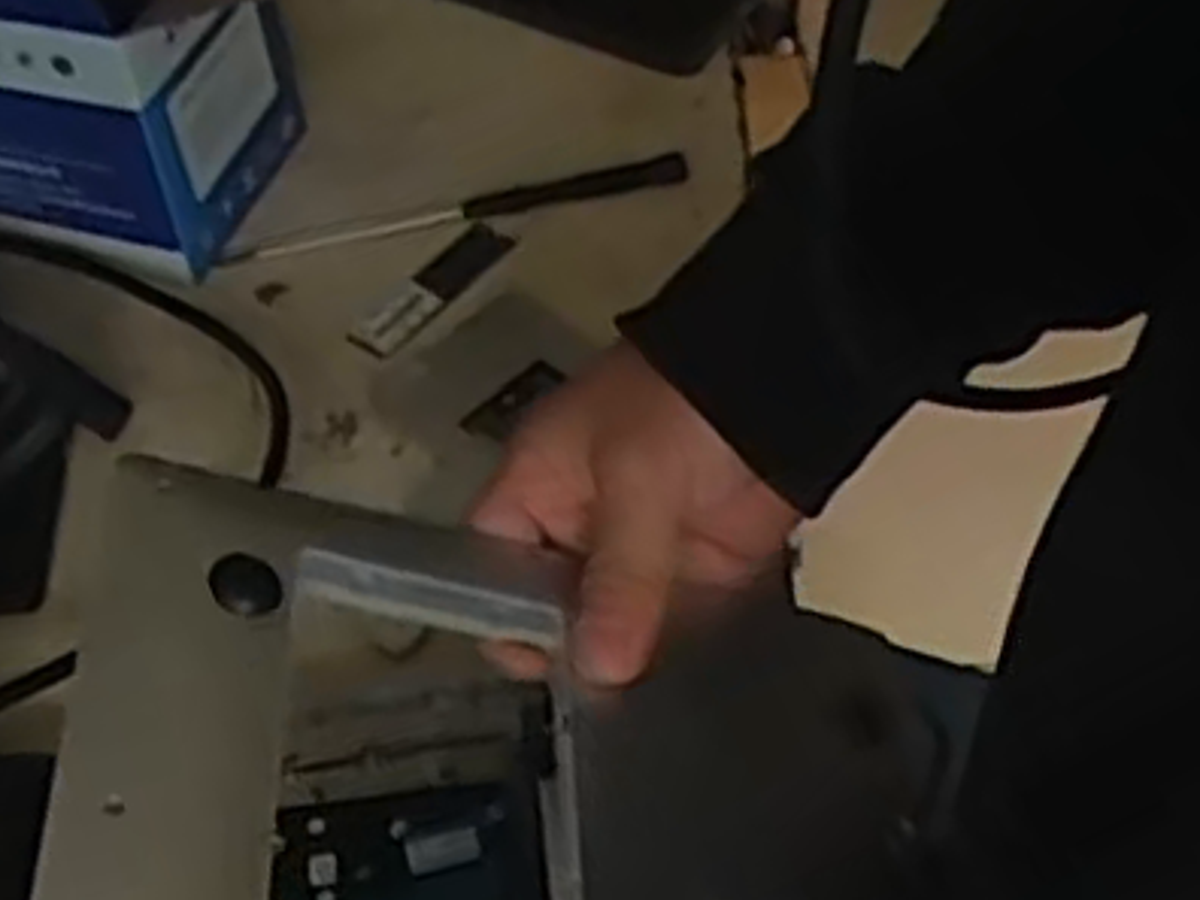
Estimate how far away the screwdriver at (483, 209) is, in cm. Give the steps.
Edges: (223, 258), (690, 167)
Actual size across the line of sight ≈ 18.9 cm
Size in pixels = √((690 − 223)² + (258 − 167)²) = 476 px
Focal length ≈ 1730 px
Depth = focal length × actual size ÷ size in pixels = 1730 × 18.9 ÷ 476 = 68.7 cm
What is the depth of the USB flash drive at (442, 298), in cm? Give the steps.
Edges: (371, 356), (505, 233)
Actual size across the line of sight ≈ 6.8 cm
Size in pixels = √((505 − 371)² + (356 − 233)²) = 182 px
Depth = focal length × actual size ÷ size in pixels = 1730 × 6.8 ÷ 182 = 64.6 cm
